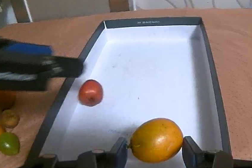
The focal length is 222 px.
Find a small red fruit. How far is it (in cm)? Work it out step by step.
Location: (90, 92)
Edge pixels: (90, 79), (90, 106)
Apparent size = 106 - 79 = 27 px
Real size ≈ 3.3 cm
Distance = focal length · real size / apparent size = 222 · 3.3 / 27 = 27.1 cm
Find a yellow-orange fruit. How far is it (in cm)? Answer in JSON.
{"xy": [156, 140], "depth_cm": 13.6}
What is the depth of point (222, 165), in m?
0.083
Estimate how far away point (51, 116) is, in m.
0.215
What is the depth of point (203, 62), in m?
0.310
